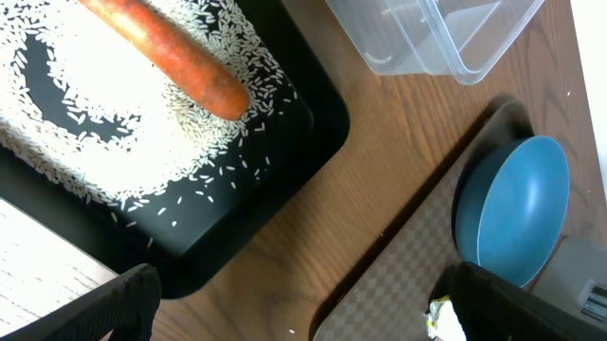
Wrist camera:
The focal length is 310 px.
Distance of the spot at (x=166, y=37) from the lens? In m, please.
0.182 m.
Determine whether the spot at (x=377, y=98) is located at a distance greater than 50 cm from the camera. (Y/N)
N.
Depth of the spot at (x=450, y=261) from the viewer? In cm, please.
38.8 cm.
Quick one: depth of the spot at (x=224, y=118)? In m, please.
0.210 m.
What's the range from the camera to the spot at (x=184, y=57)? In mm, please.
186 mm.
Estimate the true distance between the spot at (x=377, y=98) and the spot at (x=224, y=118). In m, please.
0.154 m.
